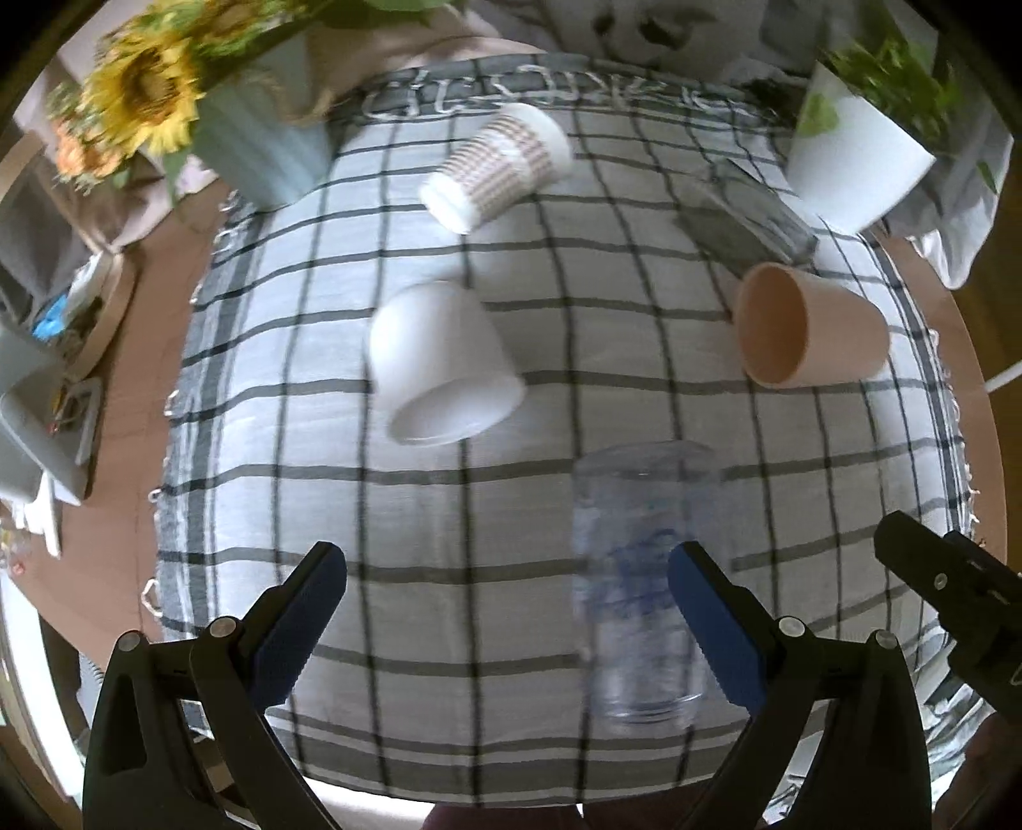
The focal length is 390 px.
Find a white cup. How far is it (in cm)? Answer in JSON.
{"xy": [440, 364], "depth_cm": 15.6}
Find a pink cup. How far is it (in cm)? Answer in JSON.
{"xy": [805, 325], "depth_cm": 15.2}
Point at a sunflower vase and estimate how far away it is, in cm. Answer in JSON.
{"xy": [261, 140], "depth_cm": 20.1}
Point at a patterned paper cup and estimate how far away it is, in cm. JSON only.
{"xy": [495, 165], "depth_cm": 20.9}
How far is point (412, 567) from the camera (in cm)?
19.6
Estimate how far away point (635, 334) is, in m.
0.225
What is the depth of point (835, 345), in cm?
15.5
